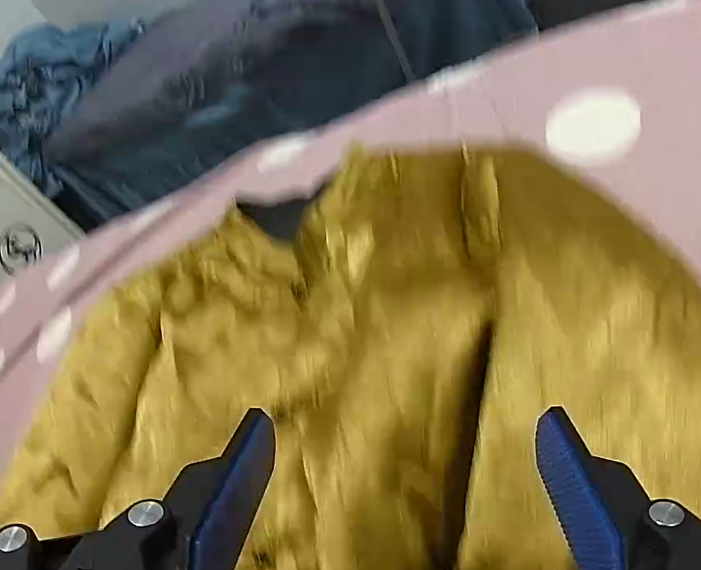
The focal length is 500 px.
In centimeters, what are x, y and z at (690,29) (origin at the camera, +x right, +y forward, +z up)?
(25.6, 27.7, 20.0)

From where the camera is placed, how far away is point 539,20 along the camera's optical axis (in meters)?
0.84

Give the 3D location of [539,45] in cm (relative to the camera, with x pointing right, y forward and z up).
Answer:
(16.1, 37.6, 21.2)

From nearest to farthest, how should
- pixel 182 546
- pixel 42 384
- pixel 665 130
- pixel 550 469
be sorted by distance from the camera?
pixel 182 546
pixel 550 469
pixel 665 130
pixel 42 384

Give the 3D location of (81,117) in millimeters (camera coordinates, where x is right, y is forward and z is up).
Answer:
(-867, 1351, 524)

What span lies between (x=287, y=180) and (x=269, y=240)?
0.12 meters

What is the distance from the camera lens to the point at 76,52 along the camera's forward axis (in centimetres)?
149.5

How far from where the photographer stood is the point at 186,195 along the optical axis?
55.2 centimetres

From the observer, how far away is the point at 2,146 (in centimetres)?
144.4

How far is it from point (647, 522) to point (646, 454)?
0.218 feet

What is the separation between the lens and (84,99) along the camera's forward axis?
1487mm

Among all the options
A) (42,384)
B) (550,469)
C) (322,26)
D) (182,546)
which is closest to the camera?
(182,546)

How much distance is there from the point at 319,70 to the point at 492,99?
1.846ft

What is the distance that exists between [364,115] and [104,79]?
1.50m

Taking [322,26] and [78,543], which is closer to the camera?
[78,543]

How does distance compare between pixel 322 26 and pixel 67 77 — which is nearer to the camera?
pixel 322 26

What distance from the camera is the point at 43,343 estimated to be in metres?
0.53

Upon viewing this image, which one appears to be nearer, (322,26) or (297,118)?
(322,26)

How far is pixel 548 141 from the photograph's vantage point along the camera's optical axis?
0.984 feet

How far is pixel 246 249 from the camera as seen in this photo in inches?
14.22

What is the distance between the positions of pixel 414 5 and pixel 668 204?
2.142 ft

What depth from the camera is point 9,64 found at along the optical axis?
4.550ft

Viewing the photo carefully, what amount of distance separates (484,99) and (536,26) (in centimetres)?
61.8
